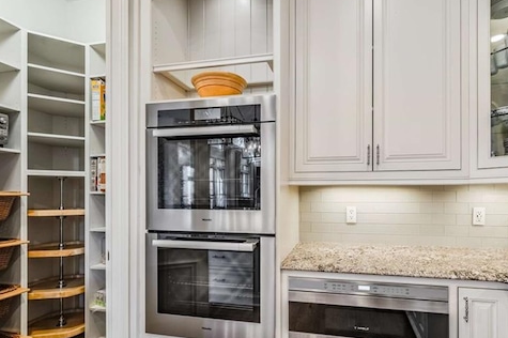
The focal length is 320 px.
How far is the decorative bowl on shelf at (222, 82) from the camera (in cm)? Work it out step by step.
Endpoints: (192, 85), (246, 81)
Real size ≈ 30.1 cm
Size in the image = √((246 - 192)² + (85 - 81)²) = 54 px
Distance from the camera = focal length · real size / size in the image = 320 · 30.1 / 54 = 178.4 cm
